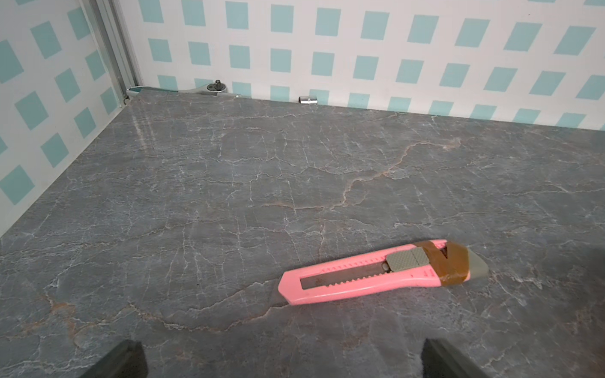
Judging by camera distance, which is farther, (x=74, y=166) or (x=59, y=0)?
(x=59, y=0)

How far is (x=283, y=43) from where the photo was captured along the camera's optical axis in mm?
413

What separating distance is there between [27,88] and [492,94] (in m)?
0.590

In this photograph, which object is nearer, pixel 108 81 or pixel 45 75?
pixel 45 75

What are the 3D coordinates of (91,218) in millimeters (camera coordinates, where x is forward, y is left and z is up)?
(243, 192, -25)

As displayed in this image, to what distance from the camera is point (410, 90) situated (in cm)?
44.3

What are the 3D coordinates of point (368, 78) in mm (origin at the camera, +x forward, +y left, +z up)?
(436, -93, 150)

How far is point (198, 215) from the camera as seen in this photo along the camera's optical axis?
10.12 inches

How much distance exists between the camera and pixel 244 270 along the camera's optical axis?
223 mm

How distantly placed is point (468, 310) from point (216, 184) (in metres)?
0.237

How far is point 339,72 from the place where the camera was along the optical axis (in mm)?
433

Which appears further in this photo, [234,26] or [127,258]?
[234,26]

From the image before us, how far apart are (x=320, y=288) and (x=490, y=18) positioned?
381 millimetres

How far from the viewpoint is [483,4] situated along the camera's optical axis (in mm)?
373

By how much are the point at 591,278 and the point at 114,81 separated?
0.595m

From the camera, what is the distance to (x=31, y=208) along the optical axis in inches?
9.56

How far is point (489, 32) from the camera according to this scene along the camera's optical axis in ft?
1.283

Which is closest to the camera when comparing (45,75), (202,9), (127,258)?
(127,258)

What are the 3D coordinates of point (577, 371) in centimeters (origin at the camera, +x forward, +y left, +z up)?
(19.8, -17.5, -11.0)

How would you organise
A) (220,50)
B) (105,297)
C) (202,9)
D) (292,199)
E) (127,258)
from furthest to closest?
1. (220,50)
2. (202,9)
3. (292,199)
4. (127,258)
5. (105,297)

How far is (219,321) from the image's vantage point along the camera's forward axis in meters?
0.193

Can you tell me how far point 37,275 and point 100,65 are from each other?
31.9 cm

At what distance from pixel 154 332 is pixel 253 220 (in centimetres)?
11.3
